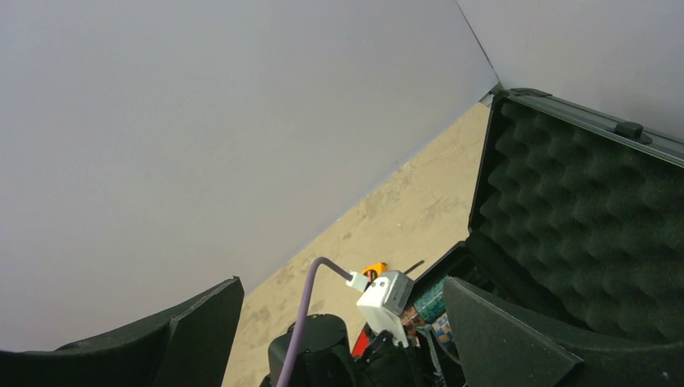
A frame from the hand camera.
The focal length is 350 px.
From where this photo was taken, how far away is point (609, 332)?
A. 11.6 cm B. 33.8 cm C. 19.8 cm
B

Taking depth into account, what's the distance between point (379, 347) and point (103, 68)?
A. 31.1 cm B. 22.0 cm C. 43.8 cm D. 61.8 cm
D

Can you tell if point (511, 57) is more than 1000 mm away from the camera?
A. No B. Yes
A

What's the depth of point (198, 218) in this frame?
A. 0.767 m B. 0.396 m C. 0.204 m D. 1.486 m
A

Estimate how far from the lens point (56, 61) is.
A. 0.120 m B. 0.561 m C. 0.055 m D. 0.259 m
B

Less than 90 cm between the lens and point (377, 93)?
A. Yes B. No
A

